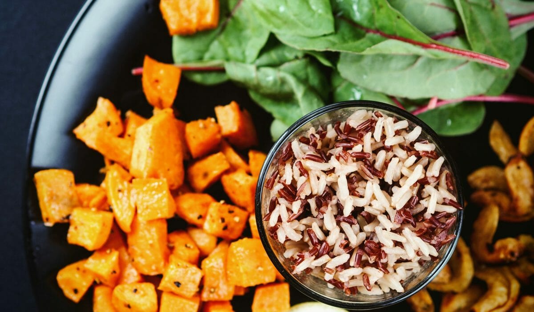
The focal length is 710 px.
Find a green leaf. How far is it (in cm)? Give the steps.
Pixel: (455, 118)
Endpoints: (417, 116), (483, 115)
Size in the image = √((483 − 417)² + (116 − 115)²) = 66 px
True size ≈ 3.3 cm
Depth = focal length × true size / size in the image = 710 × 3.3 / 66 = 35.5 cm
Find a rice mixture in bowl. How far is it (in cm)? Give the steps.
Pixel: (361, 203)
Endpoints: (261, 207), (459, 203)
Size in the image = √((459 − 261)² + (207 − 203)²) = 198 px
True size ≈ 7.8 cm
Depth = focal length × true size / size in the image = 710 × 7.8 / 198 = 28.0 cm
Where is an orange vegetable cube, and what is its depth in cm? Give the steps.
Pixel: (158, 150)
Endpoints: (158, 112), (171, 189)
Size in the image = √((171 − 158)² + (189 − 112)²) = 78 px
True size ≈ 3.5 cm
Depth = focal length × true size / size in the image = 710 × 3.5 / 78 = 31.9 cm
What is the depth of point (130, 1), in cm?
34.2
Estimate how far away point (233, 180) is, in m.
0.33
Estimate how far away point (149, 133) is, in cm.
31.8
